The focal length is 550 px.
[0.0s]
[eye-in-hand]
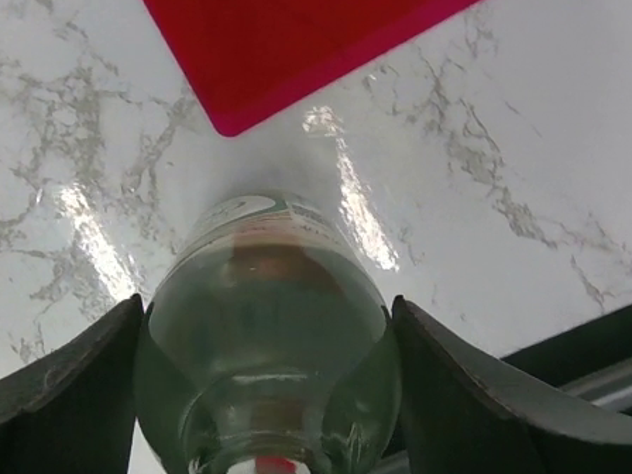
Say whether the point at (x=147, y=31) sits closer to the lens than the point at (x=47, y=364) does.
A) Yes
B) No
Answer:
B
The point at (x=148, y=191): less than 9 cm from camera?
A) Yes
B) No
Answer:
B
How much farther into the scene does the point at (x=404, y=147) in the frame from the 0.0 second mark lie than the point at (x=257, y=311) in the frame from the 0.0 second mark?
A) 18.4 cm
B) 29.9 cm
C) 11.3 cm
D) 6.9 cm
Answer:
C
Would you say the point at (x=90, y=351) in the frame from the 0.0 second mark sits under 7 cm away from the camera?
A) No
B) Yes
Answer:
A
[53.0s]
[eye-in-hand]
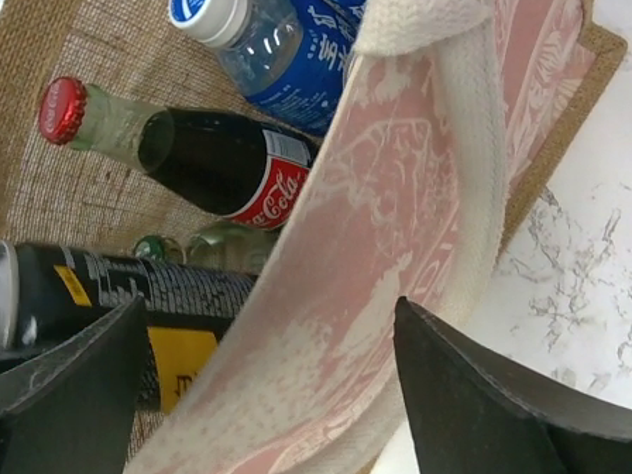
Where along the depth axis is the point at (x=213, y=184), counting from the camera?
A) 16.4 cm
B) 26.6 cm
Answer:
B
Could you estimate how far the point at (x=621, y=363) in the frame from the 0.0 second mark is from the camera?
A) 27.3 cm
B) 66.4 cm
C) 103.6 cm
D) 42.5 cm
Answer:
A
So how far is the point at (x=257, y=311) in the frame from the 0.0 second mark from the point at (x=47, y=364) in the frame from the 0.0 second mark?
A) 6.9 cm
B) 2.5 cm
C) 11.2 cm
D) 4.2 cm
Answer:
D
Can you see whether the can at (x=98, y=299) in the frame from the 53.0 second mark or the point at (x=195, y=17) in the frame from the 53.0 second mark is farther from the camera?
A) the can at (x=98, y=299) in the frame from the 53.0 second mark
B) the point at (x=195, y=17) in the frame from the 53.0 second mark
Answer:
B
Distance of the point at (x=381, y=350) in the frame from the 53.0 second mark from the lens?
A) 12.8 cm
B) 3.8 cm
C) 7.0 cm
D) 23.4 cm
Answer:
D
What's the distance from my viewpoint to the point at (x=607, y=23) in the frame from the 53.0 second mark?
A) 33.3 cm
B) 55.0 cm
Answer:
A
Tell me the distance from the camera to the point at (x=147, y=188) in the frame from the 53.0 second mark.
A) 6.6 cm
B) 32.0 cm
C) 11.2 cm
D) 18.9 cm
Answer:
B
